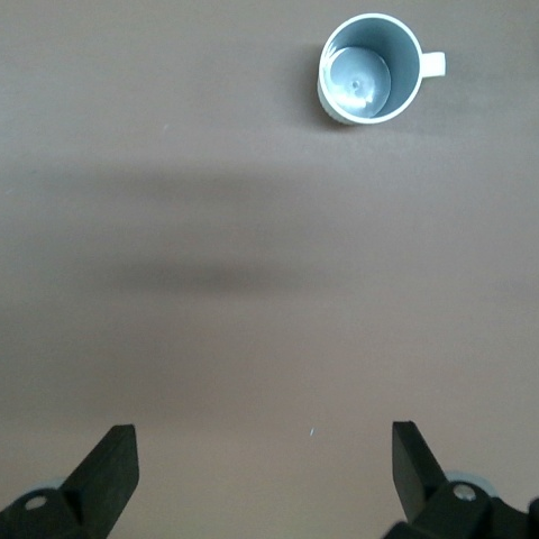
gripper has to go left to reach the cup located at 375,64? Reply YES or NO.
NO.
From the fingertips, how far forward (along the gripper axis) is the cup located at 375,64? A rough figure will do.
In the gripper's forward direction, the gap from the tips to the cup located at 375,64 measures 0.28 metres.
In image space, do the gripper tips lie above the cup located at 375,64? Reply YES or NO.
NO.
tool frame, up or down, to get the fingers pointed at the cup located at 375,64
In the gripper frame, the vertical direction toward the cup located at 375,64 is up.
